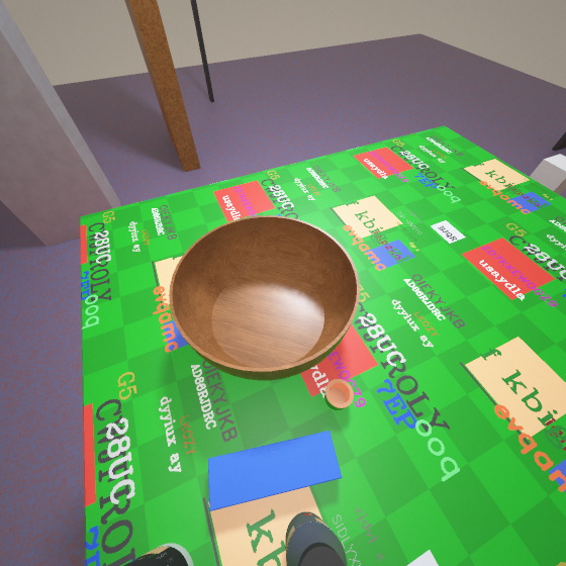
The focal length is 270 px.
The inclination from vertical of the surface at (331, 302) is 35°.
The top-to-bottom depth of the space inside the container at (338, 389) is 2 centimetres.
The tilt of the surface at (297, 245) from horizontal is 76°.
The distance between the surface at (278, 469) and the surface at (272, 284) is 25 centimetres.
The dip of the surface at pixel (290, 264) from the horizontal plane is 53°.
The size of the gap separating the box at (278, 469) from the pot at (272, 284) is 6 centimetres.
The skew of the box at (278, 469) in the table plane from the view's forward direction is 79°.
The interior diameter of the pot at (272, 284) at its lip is 22 centimetres.
